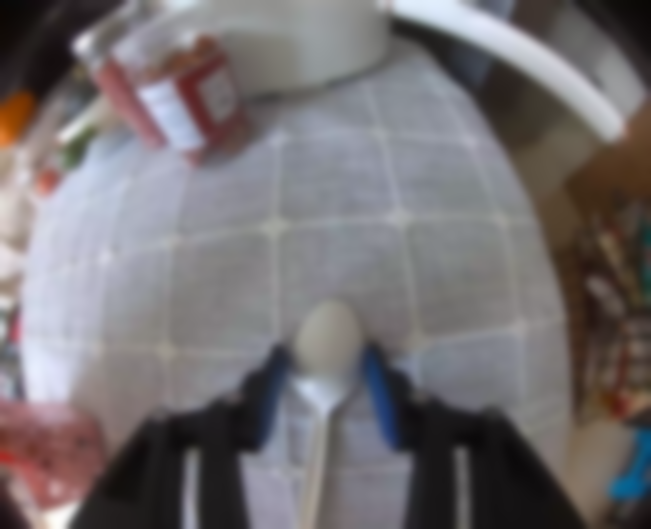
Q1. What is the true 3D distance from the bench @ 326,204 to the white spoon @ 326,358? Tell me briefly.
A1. Approximately 3.4 inches.

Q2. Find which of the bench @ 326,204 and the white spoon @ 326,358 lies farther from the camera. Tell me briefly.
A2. It's the bench.

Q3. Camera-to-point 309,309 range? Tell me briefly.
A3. 5.1 inches, roughly.

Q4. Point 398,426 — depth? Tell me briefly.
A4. About 2.6 inches.

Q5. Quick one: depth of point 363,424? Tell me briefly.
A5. 4.5 inches or so.

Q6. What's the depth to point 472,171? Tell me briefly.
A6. Roughly 5.5 inches from the viewpoint.

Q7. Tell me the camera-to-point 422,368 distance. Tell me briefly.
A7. Roughly 4.7 inches from the viewpoint.

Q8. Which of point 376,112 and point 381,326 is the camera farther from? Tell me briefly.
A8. Point 376,112, by depth.

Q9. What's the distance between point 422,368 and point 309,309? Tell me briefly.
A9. Just about 2.6 inches.

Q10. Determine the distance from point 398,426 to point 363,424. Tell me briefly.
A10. I get 2.1 inches.

